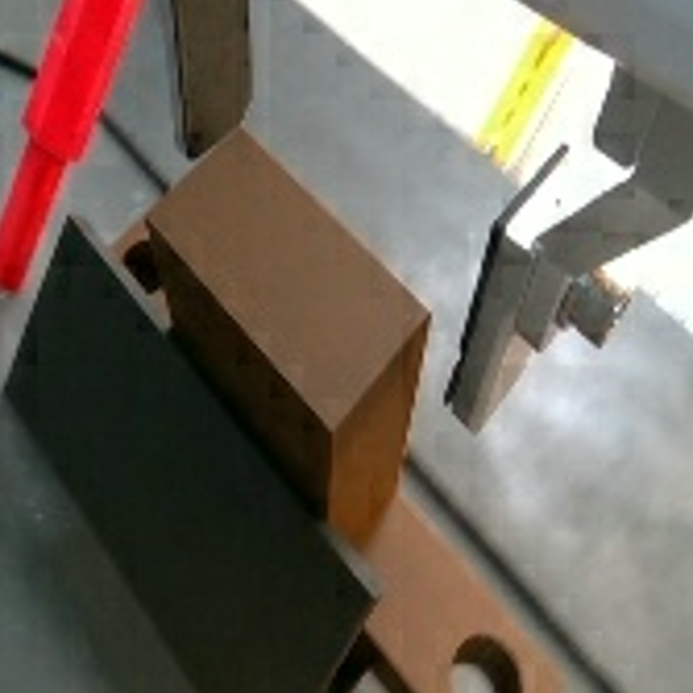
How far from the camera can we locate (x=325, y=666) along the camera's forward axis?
14.7cm

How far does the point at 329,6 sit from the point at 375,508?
581 millimetres

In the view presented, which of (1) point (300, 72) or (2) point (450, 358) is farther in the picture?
(1) point (300, 72)

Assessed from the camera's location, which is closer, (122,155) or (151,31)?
(122,155)

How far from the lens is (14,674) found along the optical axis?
130 millimetres

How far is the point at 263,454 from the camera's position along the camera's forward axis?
6.12 inches

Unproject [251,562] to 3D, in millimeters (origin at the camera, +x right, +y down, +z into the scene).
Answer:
(-23, 39, 155)

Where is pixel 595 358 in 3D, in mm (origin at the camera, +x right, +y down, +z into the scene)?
(155, 6, 421)

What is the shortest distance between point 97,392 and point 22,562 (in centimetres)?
4.0

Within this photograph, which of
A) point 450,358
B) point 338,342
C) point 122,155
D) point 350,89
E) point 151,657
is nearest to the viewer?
point 338,342

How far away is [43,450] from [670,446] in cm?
35.1

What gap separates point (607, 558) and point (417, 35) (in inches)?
16.87

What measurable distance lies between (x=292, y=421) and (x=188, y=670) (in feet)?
0.209

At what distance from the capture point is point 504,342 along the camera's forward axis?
0.115 m

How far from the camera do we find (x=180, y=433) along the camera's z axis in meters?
0.165

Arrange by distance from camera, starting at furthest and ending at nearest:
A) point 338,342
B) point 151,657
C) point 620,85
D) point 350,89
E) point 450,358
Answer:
point 350,89 → point 450,358 → point 151,657 → point 338,342 → point 620,85

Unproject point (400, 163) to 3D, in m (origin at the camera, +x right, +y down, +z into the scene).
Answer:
(0.039, -0.100, 0.484)

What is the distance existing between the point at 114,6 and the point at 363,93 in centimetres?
31.8

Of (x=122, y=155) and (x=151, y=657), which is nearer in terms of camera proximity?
(x=151, y=657)

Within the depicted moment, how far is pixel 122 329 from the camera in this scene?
17.3 cm

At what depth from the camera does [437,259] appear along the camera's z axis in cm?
44.8

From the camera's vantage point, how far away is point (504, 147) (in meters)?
0.547

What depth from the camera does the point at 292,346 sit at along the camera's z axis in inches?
5.19
